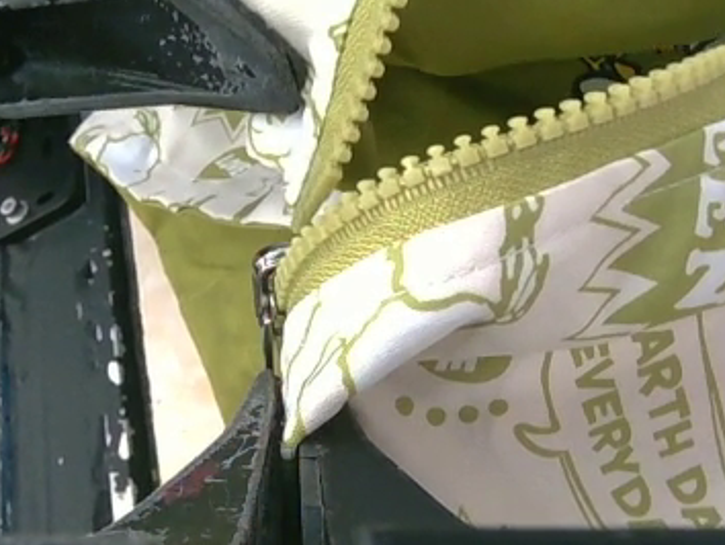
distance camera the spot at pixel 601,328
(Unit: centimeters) 12.7
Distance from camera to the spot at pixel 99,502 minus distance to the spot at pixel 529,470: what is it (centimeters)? 16.7
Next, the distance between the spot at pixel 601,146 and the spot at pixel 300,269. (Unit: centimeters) 4.4
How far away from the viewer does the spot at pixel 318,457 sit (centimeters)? 10.0
